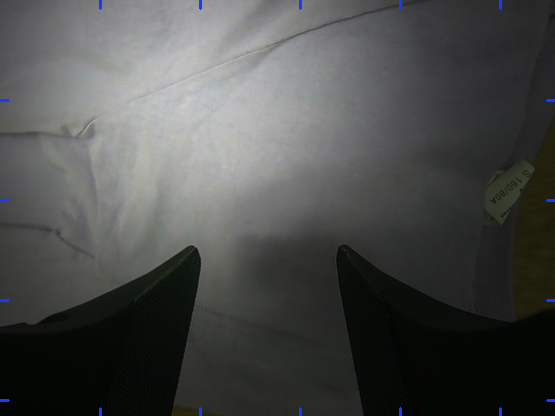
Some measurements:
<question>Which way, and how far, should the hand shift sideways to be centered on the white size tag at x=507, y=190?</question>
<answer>Right: 10.8 cm</answer>
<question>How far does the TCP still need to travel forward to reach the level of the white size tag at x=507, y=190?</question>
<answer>2.1 cm</answer>
